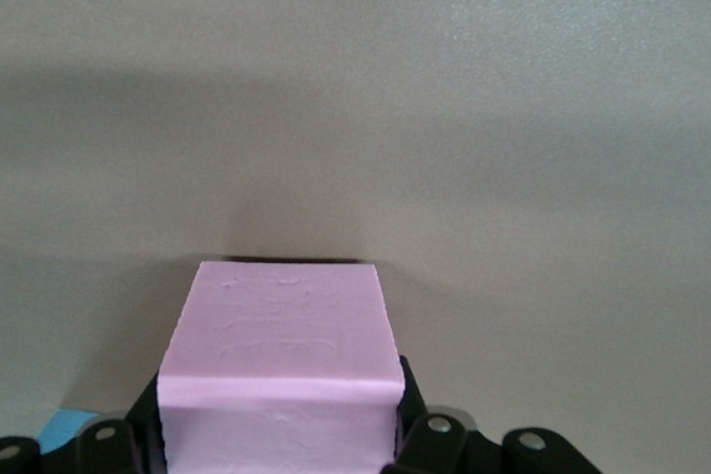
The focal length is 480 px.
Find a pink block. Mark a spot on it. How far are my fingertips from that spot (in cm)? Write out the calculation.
Where the fingertips would meet: at (285, 376), depth ~ 16.4 cm
Pink block: at (282, 382), depth ~ 11.8 cm
Forward = object depth - fingertip depth = 11.8 - 16.4 = -4.6 cm
Right of the fingertips ~ 0.2 cm
Down from the fingertips ~ -1.5 cm
Total distance = sqrt(forward**2 + right**2 + down**2) = sqrt((-4.6)**2 + 0.2**2 + (-1.5)**2) = 4.8 cm
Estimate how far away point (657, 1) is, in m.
0.155
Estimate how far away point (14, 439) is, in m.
0.108
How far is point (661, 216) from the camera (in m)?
0.175
